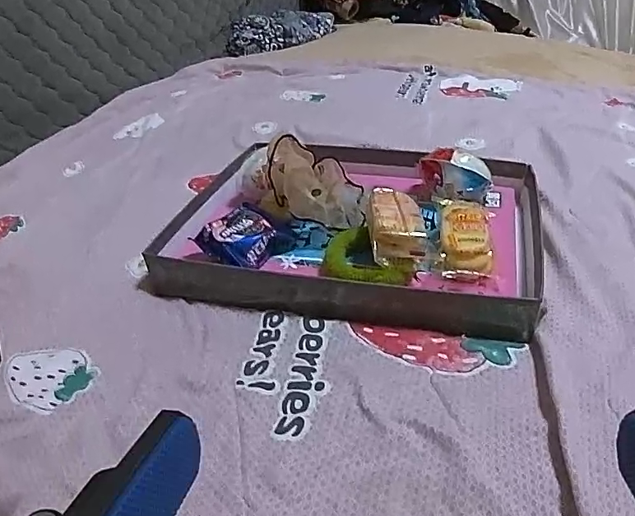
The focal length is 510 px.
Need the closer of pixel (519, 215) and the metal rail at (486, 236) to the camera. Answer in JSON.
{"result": null}

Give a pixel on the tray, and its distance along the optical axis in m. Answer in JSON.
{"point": [333, 304], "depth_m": 0.347}

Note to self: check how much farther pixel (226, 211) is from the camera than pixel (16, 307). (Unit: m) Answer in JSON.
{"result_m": 0.115}

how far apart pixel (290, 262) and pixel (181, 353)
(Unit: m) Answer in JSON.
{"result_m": 0.125}

